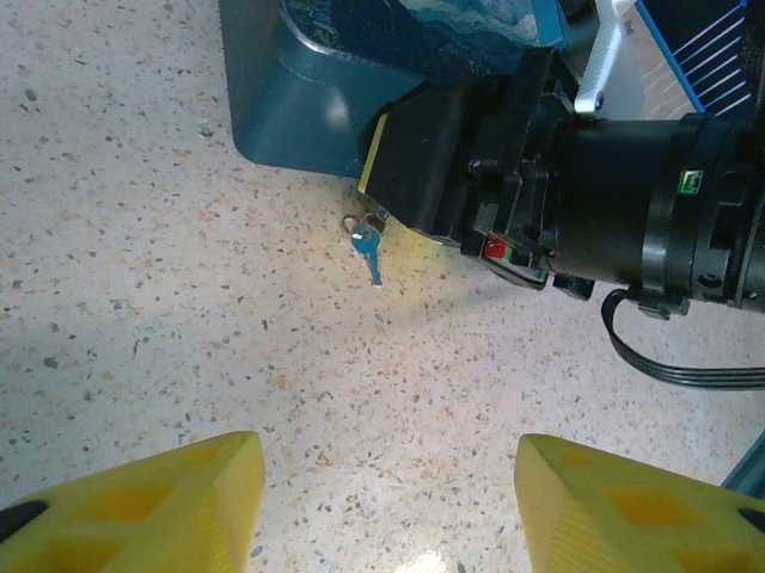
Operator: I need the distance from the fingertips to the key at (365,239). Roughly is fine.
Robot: 15 centimeters.
